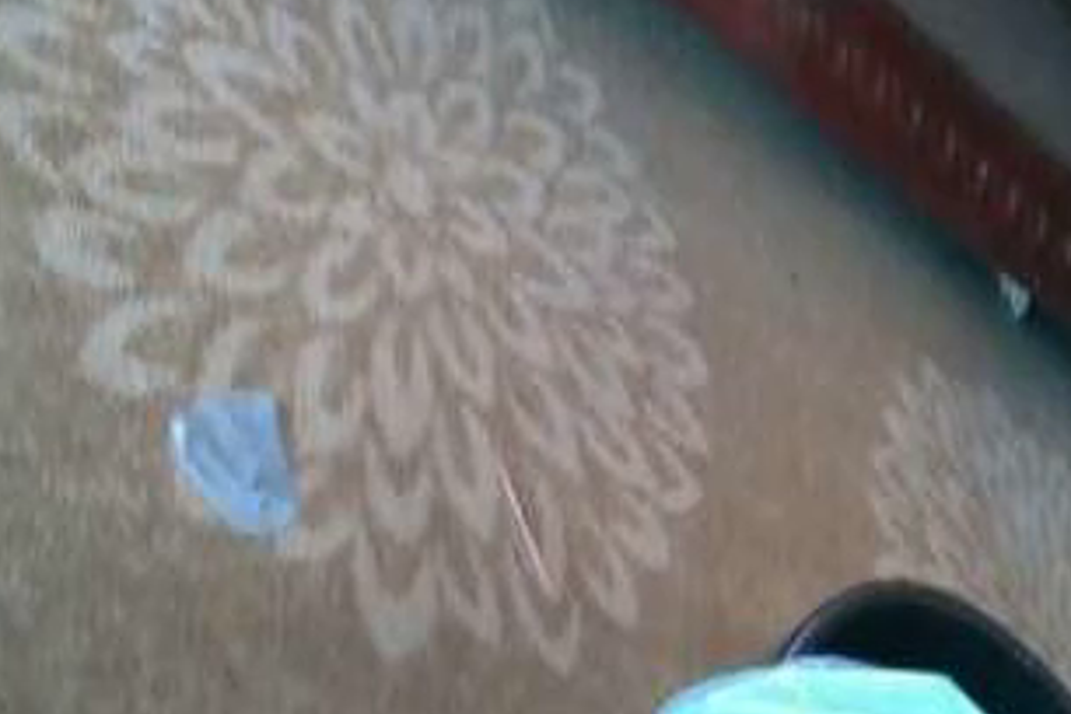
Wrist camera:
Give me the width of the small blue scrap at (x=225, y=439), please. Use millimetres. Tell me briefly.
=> Best guess: 44 millimeters.
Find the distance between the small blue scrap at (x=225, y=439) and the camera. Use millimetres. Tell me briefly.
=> 502 millimeters.
